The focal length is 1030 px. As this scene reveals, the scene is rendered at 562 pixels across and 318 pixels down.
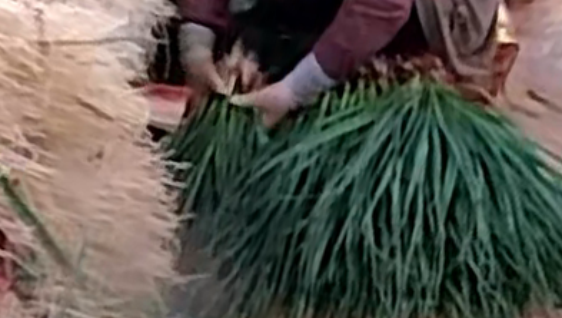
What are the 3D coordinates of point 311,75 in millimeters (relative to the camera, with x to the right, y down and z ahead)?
(50, -135, 1678)

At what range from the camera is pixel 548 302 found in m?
1.37

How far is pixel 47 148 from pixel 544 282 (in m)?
0.86

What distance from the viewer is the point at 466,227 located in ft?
4.55

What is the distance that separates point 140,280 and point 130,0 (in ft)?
0.87

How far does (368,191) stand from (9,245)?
76.8 centimetres

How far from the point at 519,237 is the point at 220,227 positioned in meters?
0.41

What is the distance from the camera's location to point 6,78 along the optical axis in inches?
25.26

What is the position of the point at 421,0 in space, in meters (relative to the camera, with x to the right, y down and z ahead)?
(0.228, -0.257, 1.671)

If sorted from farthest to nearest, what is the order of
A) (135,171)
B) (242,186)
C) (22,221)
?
1. (242,186)
2. (135,171)
3. (22,221)

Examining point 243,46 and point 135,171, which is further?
point 243,46

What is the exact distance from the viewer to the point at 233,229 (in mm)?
1418

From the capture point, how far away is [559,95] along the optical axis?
2.07 metres

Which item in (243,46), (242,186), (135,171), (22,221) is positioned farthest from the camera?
(243,46)

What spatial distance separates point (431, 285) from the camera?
1328 millimetres

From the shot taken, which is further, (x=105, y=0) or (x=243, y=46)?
(x=243, y=46)

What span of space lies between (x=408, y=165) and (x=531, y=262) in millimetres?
216

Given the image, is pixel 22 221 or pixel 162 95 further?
pixel 162 95

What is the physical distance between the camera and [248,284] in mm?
1346

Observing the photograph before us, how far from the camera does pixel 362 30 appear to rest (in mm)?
1654

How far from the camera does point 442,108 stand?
5.280 ft

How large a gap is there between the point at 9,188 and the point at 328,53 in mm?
1048

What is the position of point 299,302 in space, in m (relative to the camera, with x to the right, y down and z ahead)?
(0.025, 0.188, 1.345)
